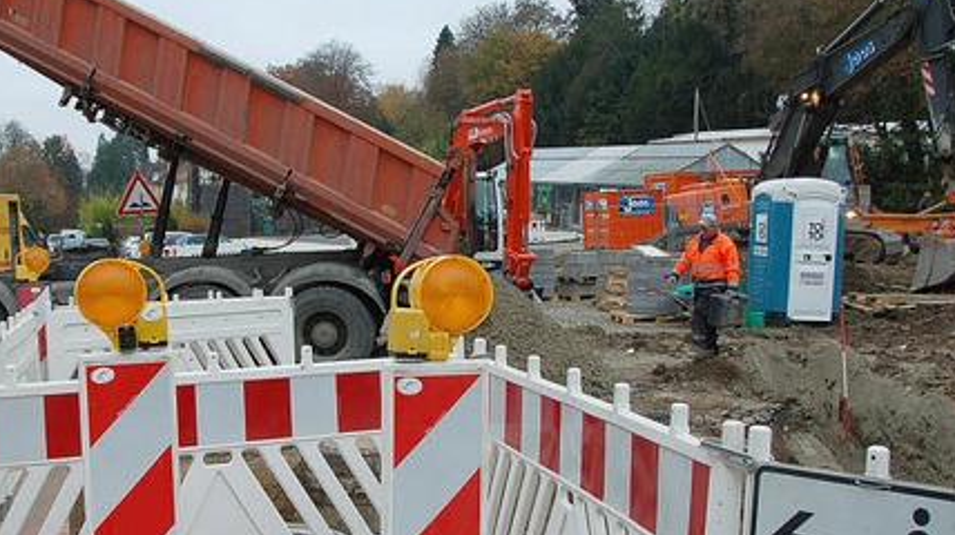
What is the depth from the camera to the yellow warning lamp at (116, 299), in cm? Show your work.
Opposite edges: (74, 300), (167, 300)
Actual span parallel to the image plane ≈ 28.4 cm
Span in the image = 167 - 74 = 93 px
Focal length ≈ 1010 px
Distance = focal length · actual span / span in the image = 1010 · 28.4 / 93 = 308.4 cm
